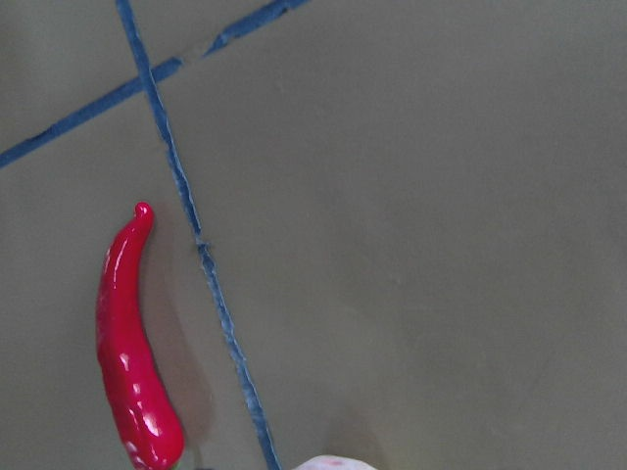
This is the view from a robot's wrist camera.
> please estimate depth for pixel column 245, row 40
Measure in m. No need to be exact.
0.26
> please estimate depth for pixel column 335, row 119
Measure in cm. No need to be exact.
25
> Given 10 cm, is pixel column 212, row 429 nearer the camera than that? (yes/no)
No.
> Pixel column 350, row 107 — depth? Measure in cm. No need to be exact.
25
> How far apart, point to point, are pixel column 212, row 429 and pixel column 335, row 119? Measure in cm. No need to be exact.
21
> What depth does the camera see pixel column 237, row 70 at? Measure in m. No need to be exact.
0.27
